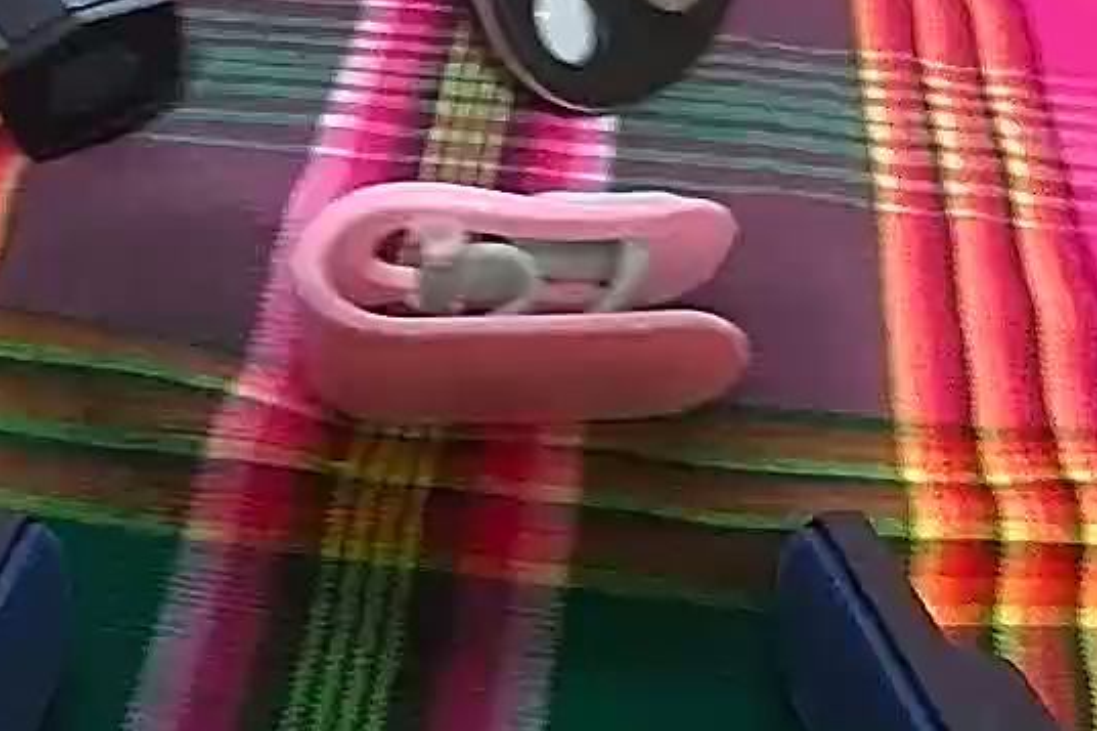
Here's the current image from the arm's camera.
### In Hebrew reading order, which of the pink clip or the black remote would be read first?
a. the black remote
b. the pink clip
b

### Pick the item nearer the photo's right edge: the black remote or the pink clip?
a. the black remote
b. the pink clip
b

